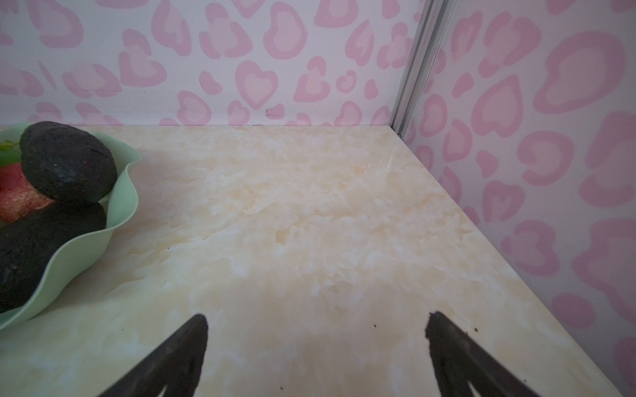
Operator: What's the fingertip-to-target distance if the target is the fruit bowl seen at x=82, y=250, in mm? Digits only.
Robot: 164
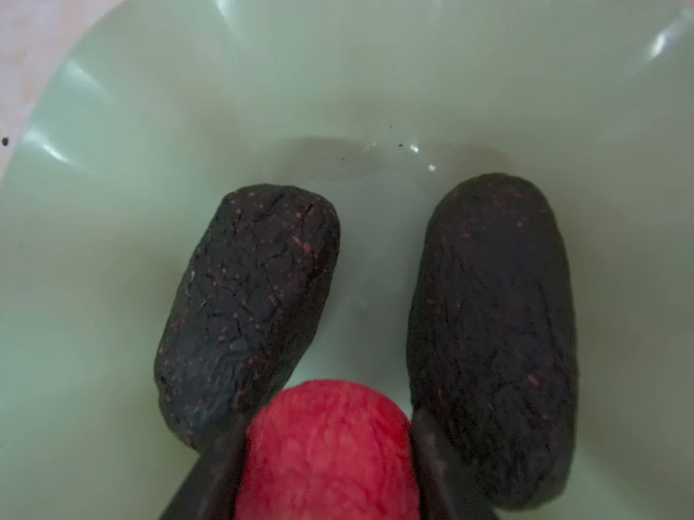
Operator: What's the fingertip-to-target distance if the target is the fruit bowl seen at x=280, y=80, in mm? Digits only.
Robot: 102
